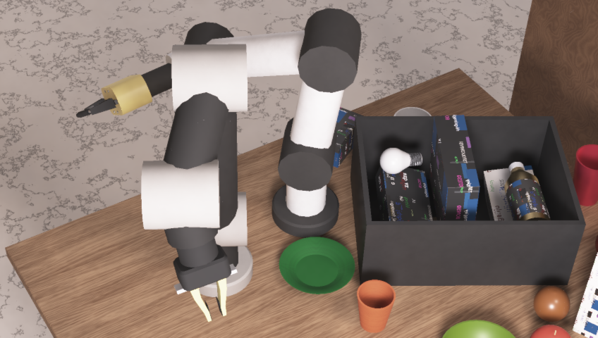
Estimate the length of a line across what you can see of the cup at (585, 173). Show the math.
Real size ≈ 12.6 cm
Opposite edges: (585, 145), (585, 205)
Size in pixels = 205 - 145 = 60 px
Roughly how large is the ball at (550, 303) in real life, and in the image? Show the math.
Real size ≈ 6.4 cm
Opposite edges: (533, 303), (569, 303)
Size in pixels = 569 - 533 = 36 px
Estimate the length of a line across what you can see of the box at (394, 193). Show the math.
Real size ≈ 9.8 cm
Opposite edges: (377, 193), (427, 193)
Size in pixels = 427 - 377 = 50 px
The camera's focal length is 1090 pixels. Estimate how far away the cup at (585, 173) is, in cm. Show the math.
Distance = focal length * real size / size in pixels = 1090 * 12.6 / 60 = 228.9 cm
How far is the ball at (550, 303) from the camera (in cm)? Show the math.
Distance = focal length * real size / size in pixels = 1090 * 6.4 / 36 = 193.8 cm
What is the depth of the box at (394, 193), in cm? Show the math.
Distance = focal length * real size / size in pixels = 1090 * 9.8 / 50 = 213.6 cm
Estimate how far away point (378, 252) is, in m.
2.019
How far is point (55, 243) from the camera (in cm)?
214.1
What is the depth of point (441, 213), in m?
2.095
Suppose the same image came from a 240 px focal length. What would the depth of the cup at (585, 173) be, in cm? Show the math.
Distance = focal length * real size / size in pixels = 240 * 12.6 / 60 = 50.4 cm
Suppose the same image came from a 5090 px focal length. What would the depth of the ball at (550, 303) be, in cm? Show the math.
Distance = focal length * real size / size in pixels = 5090 * 6.4 / 36 = 904.9 cm
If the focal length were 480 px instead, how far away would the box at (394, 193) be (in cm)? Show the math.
Distance = focal length * real size / size in pixels = 480 * 9.8 / 50 = 94.1 cm
